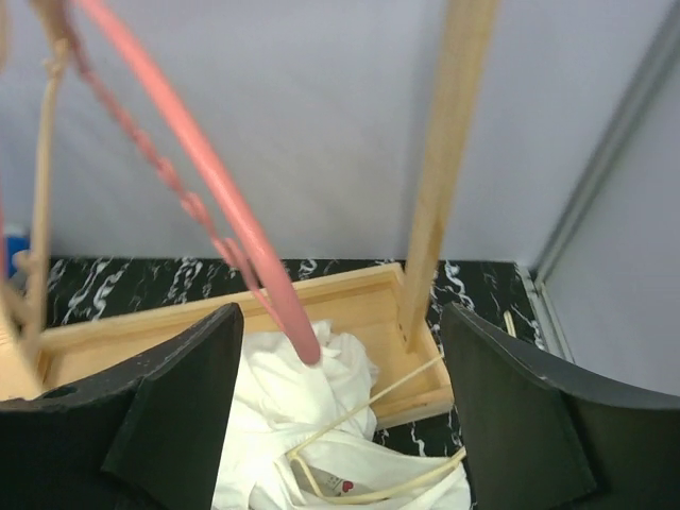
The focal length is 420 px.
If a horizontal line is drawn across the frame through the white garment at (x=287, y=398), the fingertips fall above it.
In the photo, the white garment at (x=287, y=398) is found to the left of the gripper.
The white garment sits 49 cm from the camera.
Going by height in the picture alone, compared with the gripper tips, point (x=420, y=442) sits lower.
